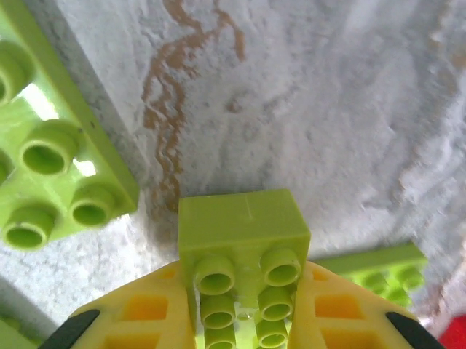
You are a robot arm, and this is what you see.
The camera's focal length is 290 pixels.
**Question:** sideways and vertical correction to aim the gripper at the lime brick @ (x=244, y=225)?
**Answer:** 0.001 m right and 0.029 m up

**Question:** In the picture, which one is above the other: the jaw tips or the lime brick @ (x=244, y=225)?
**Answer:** the lime brick @ (x=244, y=225)

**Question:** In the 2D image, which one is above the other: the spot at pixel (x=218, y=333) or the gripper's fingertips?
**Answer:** the gripper's fingertips

